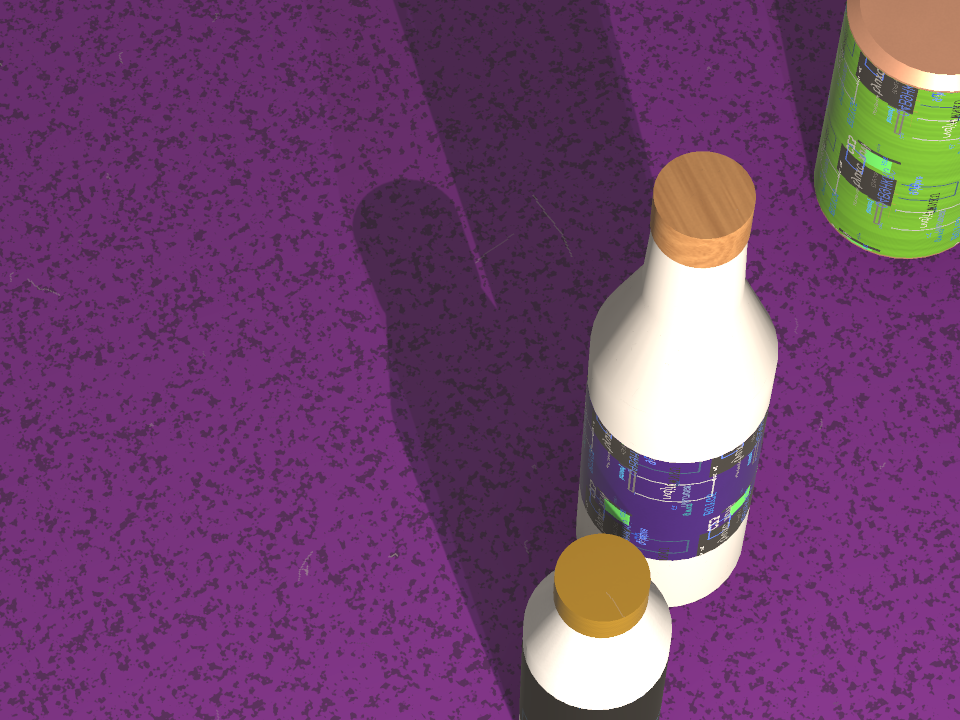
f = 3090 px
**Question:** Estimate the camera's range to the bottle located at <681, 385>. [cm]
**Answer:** 95.8

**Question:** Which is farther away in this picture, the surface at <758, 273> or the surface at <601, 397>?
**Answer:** surface at <758, 273>

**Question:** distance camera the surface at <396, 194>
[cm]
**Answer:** 117.2

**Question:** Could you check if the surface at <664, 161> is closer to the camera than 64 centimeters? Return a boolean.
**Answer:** false

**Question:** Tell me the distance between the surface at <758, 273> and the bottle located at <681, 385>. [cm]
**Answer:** 20.7

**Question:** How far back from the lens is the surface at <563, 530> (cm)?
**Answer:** 110.6

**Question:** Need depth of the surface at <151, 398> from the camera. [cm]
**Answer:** 113.0

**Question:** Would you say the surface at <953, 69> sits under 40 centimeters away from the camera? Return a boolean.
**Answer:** false

